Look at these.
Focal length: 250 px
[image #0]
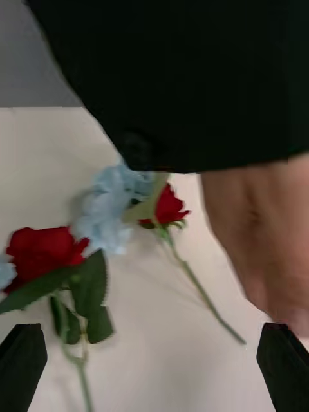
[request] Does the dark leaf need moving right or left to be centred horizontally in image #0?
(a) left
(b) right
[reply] (b)
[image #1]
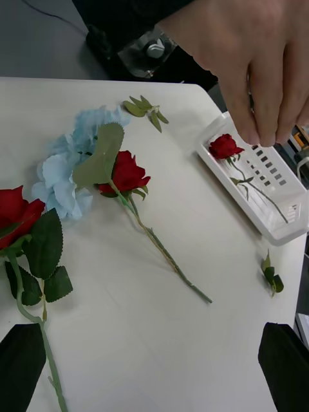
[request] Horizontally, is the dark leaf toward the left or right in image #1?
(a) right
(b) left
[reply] (b)
